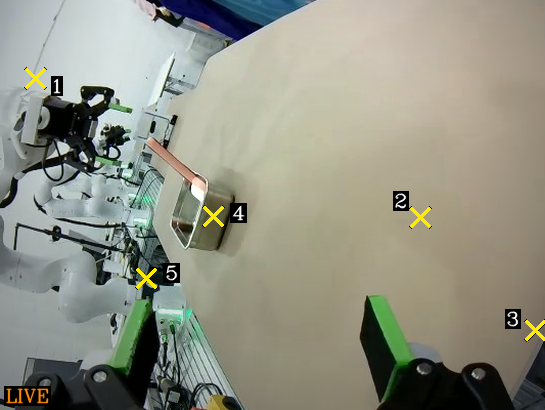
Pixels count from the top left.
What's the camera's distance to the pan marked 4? 0.607 m
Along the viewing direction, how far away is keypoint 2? 0.286 m
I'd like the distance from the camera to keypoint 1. 4.022 m
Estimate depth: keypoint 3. 0.178 m
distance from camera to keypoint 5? 2.144 m
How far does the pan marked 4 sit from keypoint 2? 0.388 m
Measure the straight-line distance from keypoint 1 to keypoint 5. 3.706 m
